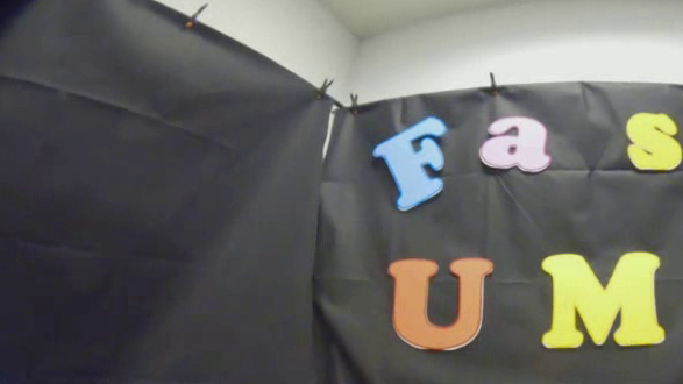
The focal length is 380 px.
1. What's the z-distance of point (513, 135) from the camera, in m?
I'd estimate 1.24 meters.
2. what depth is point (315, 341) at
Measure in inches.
The depth is 45 inches.
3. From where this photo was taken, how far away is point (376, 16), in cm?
261 centimeters, roughly.
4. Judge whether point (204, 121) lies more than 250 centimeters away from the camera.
no
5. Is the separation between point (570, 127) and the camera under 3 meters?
yes
